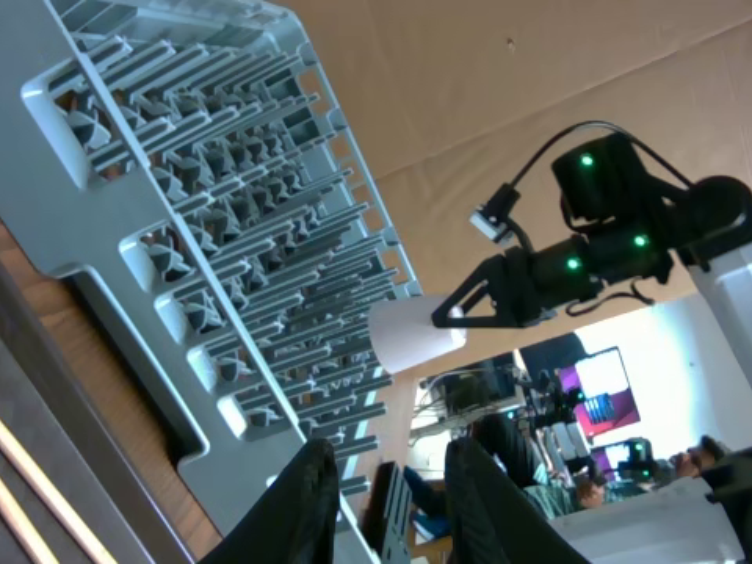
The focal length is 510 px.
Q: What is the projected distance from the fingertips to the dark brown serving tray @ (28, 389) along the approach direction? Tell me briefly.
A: 6.1 inches along the approach axis.
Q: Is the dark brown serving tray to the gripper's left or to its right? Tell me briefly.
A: Left, no doubt.
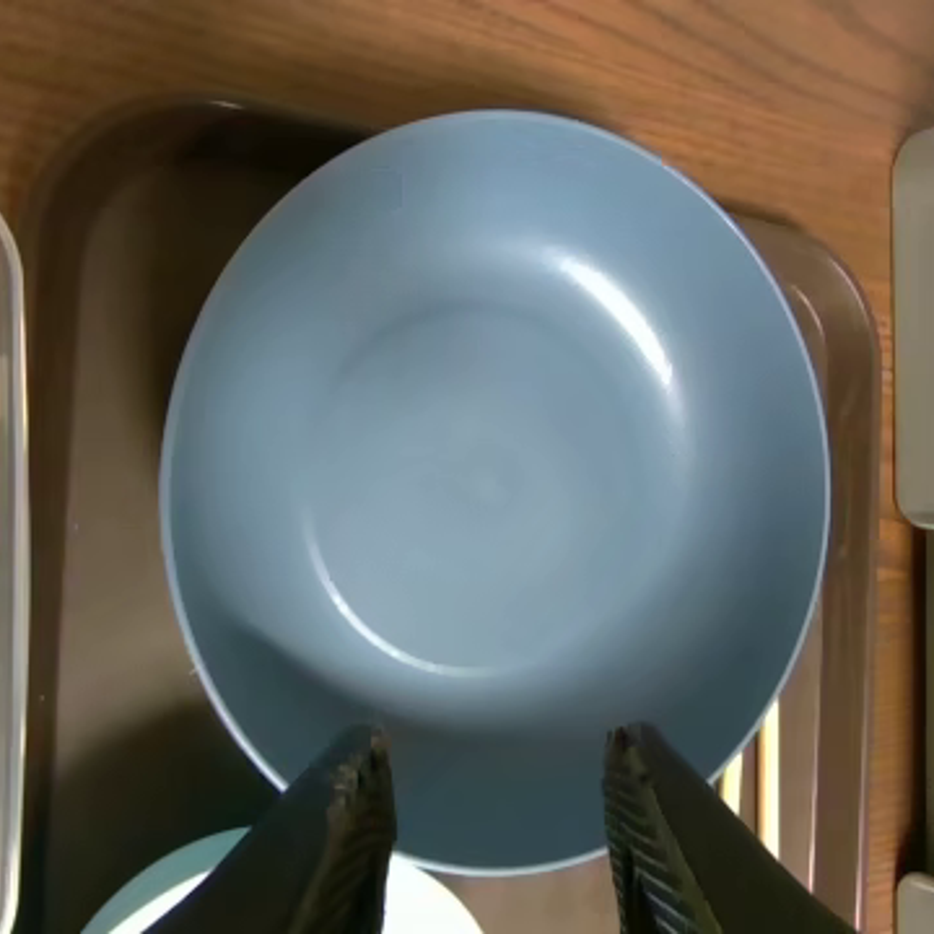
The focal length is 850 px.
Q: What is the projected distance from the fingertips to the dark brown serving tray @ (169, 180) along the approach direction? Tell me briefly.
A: 6.6 inches along the approach axis.
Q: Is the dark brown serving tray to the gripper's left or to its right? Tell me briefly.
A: Left, no doubt.
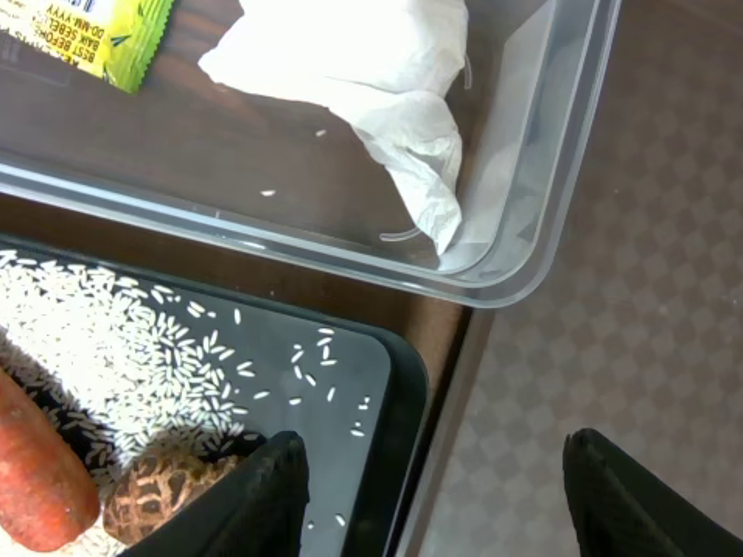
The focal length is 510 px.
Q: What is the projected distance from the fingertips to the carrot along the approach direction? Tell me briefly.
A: 2.3 inches along the approach axis.
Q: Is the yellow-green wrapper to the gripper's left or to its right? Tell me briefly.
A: Left, no doubt.
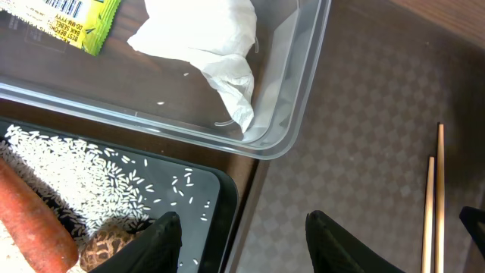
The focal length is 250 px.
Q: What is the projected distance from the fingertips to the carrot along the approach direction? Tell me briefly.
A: 2.2 inches along the approach axis.
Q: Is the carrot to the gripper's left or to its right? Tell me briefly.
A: Left, no doubt.
